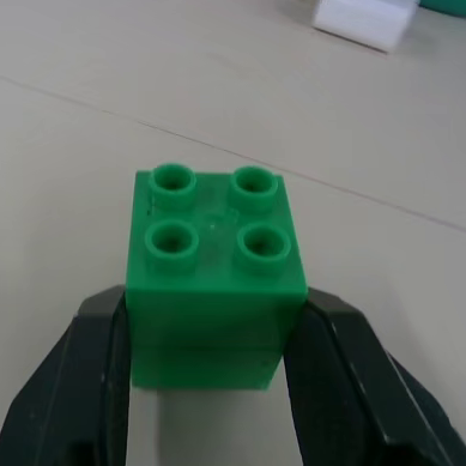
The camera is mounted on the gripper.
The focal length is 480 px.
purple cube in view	0.
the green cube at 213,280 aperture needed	3.1 centimeters.
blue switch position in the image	No blue switch visible.
